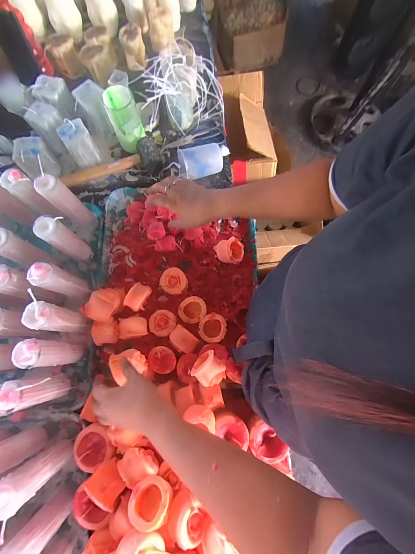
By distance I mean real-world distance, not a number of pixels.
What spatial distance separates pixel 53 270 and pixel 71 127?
33.4 cm

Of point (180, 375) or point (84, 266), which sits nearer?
point (180, 375)

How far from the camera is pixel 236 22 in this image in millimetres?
1300

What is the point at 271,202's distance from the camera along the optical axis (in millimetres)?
395

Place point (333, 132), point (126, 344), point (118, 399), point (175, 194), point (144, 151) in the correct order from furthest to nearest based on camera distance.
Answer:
point (333, 132) → point (144, 151) → point (126, 344) → point (175, 194) → point (118, 399)

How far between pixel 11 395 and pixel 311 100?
2.064 m

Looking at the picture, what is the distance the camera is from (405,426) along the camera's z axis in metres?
0.133

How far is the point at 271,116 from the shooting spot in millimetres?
1527

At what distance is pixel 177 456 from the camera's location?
275 millimetres

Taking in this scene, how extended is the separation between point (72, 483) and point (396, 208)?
627 mm

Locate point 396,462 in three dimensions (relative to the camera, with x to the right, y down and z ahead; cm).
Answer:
(10.7, 10.6, 13.9)

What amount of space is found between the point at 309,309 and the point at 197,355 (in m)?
0.307

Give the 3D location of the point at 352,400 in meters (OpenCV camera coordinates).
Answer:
(0.091, 0.077, 0.153)

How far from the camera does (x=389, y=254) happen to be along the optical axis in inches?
6.50

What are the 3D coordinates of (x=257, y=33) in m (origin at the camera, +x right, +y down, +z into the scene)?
(0.256, -1.257, 1.262)

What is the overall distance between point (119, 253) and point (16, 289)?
206 millimetres

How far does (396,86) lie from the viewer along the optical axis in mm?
1431

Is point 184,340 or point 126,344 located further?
point 126,344

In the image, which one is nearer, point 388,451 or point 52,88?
point 388,451

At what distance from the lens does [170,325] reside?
1.590ft

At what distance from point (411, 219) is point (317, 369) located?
12.0 cm

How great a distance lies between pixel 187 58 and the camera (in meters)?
0.551

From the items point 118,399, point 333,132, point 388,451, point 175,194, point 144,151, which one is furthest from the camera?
point 333,132
